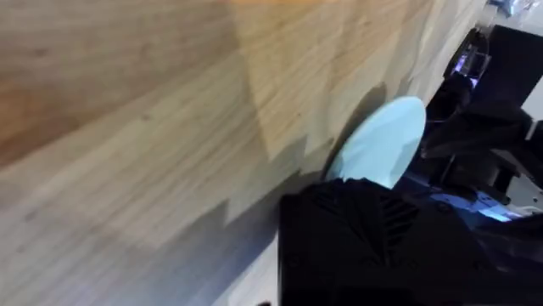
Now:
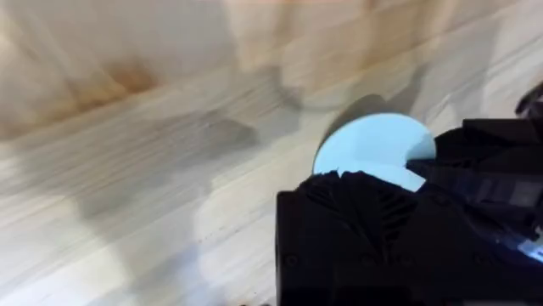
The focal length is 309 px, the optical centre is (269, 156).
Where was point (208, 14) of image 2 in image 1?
out of view
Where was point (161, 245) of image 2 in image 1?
out of view
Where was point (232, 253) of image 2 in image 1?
out of view
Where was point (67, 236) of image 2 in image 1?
out of view
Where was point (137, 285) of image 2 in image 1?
out of view
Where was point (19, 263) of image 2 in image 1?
out of view
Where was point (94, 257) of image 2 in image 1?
out of view
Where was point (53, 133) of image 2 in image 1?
out of view
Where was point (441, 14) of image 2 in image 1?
out of view
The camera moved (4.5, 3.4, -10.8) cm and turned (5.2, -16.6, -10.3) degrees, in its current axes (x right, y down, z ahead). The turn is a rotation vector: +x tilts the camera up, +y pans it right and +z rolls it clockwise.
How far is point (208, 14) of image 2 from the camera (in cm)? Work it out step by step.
Match in image 1: out of view, so can't triangulate
Depth by eye ~ 15.5 cm
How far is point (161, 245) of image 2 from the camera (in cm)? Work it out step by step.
Match in image 1: out of view, so can't triangulate
Depth by eye ~ 23.5 cm
